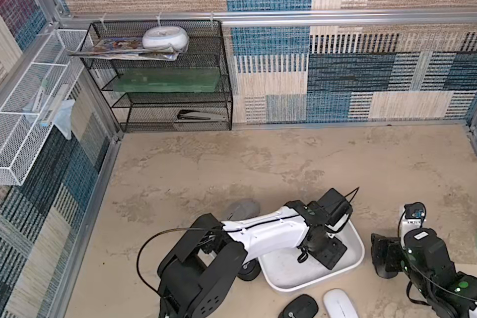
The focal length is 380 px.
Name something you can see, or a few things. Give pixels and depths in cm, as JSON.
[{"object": "black mouse oval", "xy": [296, 313], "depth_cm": 83.5}, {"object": "black wire shelf rack", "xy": [163, 72], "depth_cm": 109.3}, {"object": "black stapler on shelf", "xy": [183, 113], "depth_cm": 112.5}, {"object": "magazine on shelf", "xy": [125, 46], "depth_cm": 93.6}, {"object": "green sheet on shelf", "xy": [127, 80], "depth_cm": 101.3}, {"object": "paper cone in basket", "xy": [62, 110], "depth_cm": 80.1}]
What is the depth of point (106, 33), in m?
0.954
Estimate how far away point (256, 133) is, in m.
1.230
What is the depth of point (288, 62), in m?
1.093
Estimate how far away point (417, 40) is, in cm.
104.6
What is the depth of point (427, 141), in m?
1.194
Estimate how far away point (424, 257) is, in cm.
65.4
